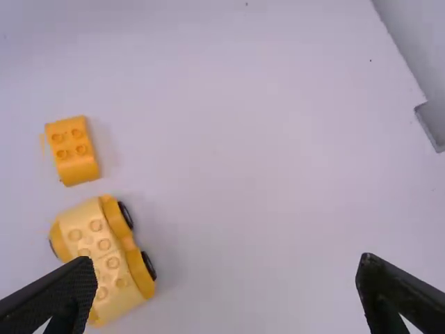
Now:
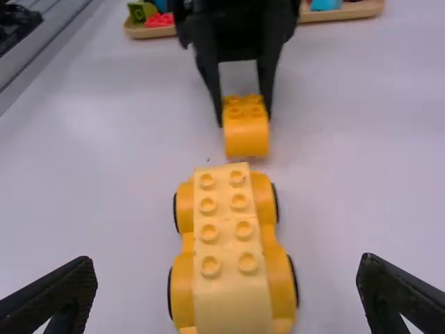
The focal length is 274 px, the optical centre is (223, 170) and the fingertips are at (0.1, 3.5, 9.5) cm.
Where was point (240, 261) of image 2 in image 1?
[117, 283]
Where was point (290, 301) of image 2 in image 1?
[151, 285]
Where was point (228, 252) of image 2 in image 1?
[108, 281]
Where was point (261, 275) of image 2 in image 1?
[131, 285]
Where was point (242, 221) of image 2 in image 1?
[110, 258]
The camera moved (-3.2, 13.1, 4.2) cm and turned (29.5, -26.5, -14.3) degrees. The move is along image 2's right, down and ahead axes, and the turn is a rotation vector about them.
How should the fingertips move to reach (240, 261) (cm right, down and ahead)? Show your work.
Match in image 1: (117, 283)
Lens distortion: small
Corrected for the turn = (117, 283) rotated by (-29.5, 26.5, 14.3) degrees = (183, 458)
Parallax in y = 458 - 261 = 197 px
Pixels from centre = 458 - 170 = 288 px
Depth = (focal length * move down - pixels from centre * move ahead) / parallax = (274 * 13.1 - 288 * 4.2) / 197 = (3589.4 - 1209.6) / 197 = 2379.8 / 197 = 12.1 cm
Right of the camera = (x - centre x) * depth / focal length = (240 - 223) * 12.1 / 274 = 0.8 cm
Down from the camera = (y - centre y) * depth / focal length = (261 - 170) * 12.1 / 274 = 4.0 cm
From the fingertips = (right, down, depth) - fingertips = (0.8, 4.0, 12.1) - (0.1, 3.5, 9.5) = (0.7, 0.5, 2.6) cm
Between the fingers? no
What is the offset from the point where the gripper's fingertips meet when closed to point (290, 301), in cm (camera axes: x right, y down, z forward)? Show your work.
Match in image 1: (151, 285)
Lens distortion: small
Corrected for the turn = (151, 285) rotated by (-29.5, 26.5, 14.3) degrees = (219, 491)
Parallax in y = 491 - 301 = 190 px
Pixels from centre = 491 - 170 = 321 px
Depth = (focal length * move down - pixels from centre * move ahead) / parallax = (274 * 13.1 - 321 * 4.2) / 190 = (3589.4 - 1348.2) / 190 = 2241.2 / 190 = 11.8 cm
Right of the camera = (x - centre x) * depth / focal length = (290 - 223) * 11.8 / 274 = 2.9 cm
Down from the camera = (y - centre y) * depth / focal length = (301 - 170) * 11.8 / 274 = 5.6 cm
From the fingertips = (right, down, depth) - fingertips = (2.9, 5.6, 11.8) - (0.1, 3.5, 9.5) = (2.8, 2.1, 2.3) cm
Between the fingers? no
